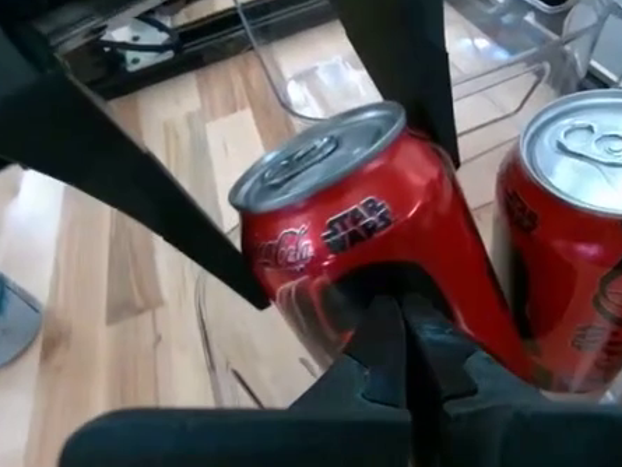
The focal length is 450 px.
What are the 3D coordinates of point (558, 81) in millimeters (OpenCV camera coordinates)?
(190, -116, 332)

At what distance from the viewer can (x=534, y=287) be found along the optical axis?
14.1 cm

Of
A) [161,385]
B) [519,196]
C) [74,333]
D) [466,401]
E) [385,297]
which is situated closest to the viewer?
[466,401]

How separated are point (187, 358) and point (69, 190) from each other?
0.23m

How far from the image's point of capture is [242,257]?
4.76 inches

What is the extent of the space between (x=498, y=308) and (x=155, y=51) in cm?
48.0

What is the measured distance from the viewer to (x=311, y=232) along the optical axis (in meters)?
0.11

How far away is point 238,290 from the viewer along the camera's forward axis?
123 mm

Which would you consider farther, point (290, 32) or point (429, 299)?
point (290, 32)

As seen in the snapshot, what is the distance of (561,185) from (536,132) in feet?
0.08

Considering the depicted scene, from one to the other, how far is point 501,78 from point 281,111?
0.19 meters

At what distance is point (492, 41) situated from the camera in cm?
39.3

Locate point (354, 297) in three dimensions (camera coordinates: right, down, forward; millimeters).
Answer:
(11, 15, 109)

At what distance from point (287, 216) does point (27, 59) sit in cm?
5.9

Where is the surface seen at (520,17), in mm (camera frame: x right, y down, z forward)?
(178, -184, 371)

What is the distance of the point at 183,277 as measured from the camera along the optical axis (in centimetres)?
31.1

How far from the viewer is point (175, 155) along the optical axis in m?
0.40

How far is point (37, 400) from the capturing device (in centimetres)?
27.9

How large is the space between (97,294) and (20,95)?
0.861 feet

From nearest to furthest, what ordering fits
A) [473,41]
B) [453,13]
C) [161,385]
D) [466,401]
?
[466,401]
[161,385]
[473,41]
[453,13]

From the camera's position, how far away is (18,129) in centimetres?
8.9

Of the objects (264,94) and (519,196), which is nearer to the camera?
(519,196)
